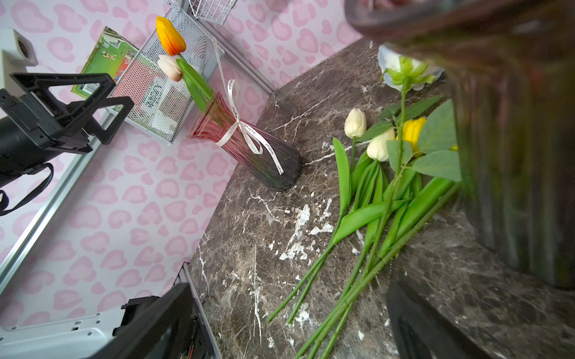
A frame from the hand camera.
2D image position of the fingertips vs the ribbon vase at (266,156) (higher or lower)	lower
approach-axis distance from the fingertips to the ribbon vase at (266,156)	301mm
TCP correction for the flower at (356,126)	113mm right, then 15mm up
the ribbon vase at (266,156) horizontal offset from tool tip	39mm left
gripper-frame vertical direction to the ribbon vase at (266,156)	down
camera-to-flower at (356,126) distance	326mm
